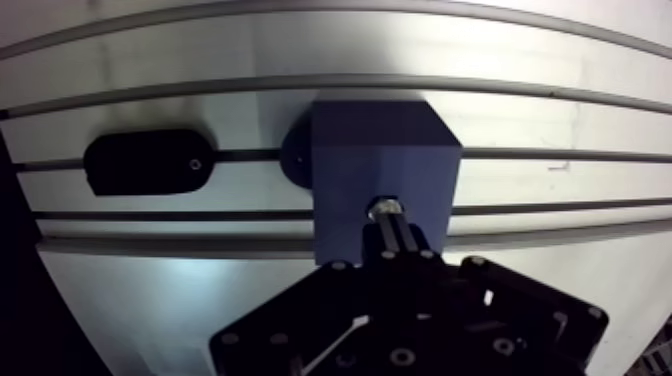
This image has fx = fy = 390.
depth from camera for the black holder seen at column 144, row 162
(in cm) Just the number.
24.3
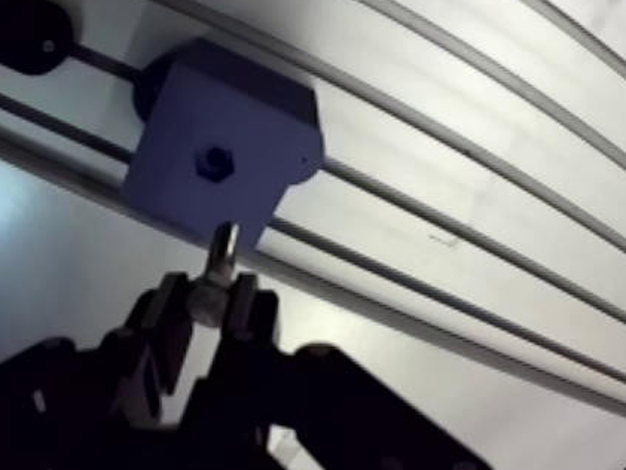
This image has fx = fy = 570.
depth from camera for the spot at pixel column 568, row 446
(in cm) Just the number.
46.5
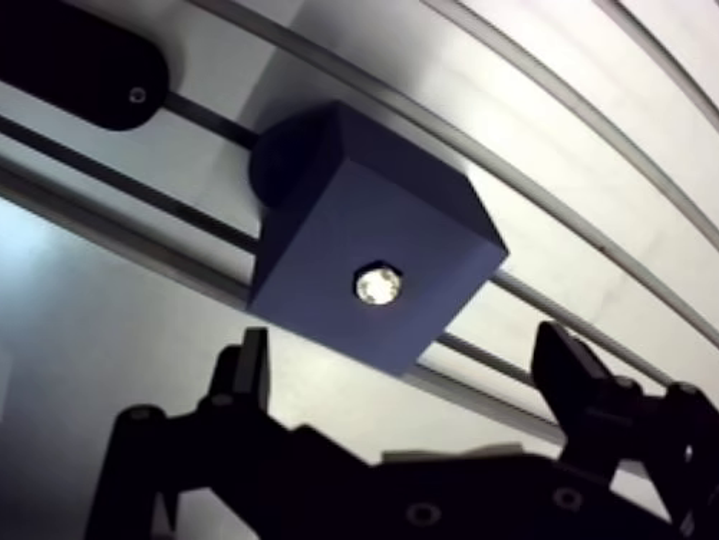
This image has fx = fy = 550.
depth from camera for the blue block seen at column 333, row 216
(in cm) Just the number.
19.2
